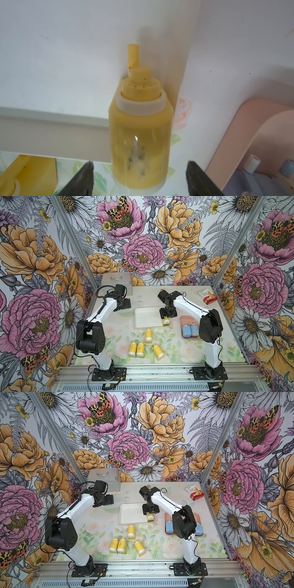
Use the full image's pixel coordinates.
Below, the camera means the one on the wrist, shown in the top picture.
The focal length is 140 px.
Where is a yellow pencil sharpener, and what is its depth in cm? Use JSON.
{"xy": [139, 130], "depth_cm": 8.4}
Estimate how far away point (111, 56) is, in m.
0.15
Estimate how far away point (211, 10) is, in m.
0.14
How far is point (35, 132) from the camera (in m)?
0.17
